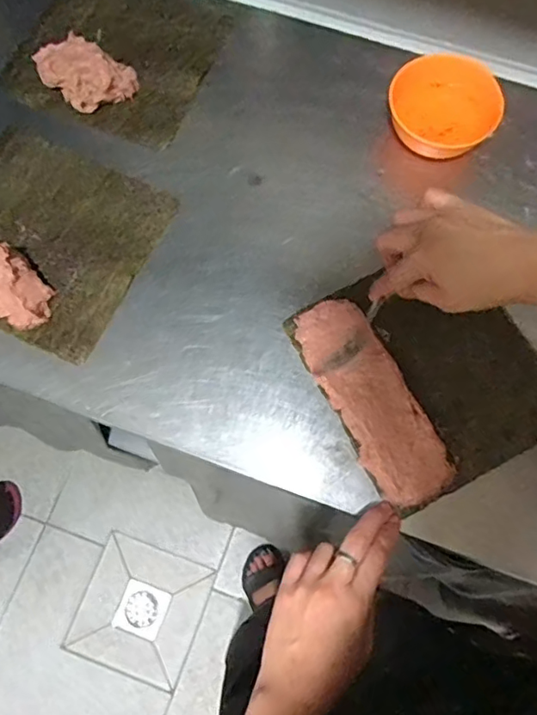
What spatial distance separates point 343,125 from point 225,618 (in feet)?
3.255

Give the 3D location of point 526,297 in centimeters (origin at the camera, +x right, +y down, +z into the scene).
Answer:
(16.7, -3.9, 35.9)

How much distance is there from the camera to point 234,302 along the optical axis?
50.9 cm

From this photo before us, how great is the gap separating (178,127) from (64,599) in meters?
1.010

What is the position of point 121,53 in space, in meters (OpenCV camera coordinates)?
(-0.160, -0.332, 0.603)

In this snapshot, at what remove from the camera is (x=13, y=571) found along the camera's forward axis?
116.2 centimetres

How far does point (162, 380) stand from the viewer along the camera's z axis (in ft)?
1.599

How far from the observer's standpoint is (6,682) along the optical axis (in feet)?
3.641

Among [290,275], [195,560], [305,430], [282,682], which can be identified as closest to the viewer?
[282,682]

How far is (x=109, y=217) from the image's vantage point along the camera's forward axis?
0.529 m

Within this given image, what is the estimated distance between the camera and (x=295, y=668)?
1.229ft

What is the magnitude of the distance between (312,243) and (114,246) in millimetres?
189

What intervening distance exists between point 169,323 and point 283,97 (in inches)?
10.77

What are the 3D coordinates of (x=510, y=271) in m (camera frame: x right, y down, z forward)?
(0.157, -0.056, 0.358)

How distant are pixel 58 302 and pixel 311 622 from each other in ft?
1.122

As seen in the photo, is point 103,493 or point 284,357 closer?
point 284,357

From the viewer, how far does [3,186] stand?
0.536m

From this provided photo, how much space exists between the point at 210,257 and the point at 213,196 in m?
0.066

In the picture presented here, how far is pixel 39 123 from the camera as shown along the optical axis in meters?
0.565

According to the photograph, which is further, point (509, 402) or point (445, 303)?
point (509, 402)

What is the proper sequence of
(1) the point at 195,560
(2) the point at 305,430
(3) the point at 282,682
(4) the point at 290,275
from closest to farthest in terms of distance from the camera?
(3) the point at 282,682, (2) the point at 305,430, (4) the point at 290,275, (1) the point at 195,560

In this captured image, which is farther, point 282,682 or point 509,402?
point 509,402

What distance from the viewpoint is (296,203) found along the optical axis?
0.547 metres
